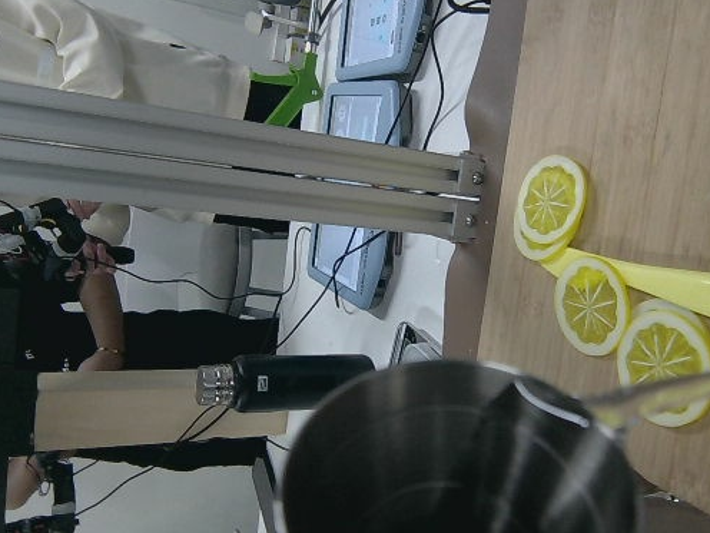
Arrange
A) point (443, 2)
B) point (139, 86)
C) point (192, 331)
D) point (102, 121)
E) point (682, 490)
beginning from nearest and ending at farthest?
point (682, 490) → point (102, 121) → point (443, 2) → point (139, 86) → point (192, 331)

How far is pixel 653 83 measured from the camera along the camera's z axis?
0.36 m

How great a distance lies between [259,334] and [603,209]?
1.22 meters

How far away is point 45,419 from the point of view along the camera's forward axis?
101.8cm

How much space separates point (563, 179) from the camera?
410 millimetres

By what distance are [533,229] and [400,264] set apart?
0.43 meters

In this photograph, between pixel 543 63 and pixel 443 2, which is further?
pixel 443 2

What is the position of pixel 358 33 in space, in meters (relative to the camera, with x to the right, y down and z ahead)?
(0.005, -0.328, 0.932)

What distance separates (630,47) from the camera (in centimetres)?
37.6

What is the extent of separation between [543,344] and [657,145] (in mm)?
145

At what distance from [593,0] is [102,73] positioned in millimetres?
1009

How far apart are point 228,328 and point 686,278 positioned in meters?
1.28

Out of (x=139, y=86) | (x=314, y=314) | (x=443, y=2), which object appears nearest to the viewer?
(x=443, y=2)

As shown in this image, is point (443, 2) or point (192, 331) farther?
point (192, 331)

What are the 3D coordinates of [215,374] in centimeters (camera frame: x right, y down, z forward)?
(-16.9, 13.1, 82.1)

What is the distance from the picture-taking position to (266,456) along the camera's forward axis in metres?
1.26

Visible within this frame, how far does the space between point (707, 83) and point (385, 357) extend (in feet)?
1.96

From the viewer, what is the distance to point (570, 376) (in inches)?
16.03

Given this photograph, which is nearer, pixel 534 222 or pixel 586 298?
pixel 586 298

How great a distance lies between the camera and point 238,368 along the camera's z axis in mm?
824

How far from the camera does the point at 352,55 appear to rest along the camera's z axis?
37.27 inches

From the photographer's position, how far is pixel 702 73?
0.33 m

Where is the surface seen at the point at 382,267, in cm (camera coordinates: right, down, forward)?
(3.6, 0.1, 85.2)
